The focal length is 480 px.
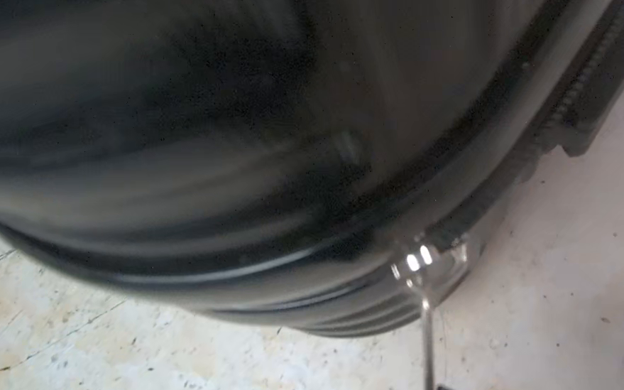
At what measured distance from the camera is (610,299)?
0.568ft

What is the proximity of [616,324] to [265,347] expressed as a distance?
0.478 ft

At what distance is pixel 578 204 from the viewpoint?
0.625ft

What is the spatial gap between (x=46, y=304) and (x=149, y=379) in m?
0.067

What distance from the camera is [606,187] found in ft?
0.619

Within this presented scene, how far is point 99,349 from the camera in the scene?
0.241 m

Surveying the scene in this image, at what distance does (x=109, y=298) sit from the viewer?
0.816 ft

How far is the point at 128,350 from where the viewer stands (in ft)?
0.773

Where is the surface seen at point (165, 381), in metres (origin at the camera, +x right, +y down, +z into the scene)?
(-0.059, 0.074, 0.224)

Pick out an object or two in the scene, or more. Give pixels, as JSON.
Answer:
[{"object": "black zipper track", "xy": [619, 54]}]

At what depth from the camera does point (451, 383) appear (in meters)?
0.184

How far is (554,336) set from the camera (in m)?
0.176

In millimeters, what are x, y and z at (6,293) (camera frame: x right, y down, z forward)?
(-140, 44, 268)
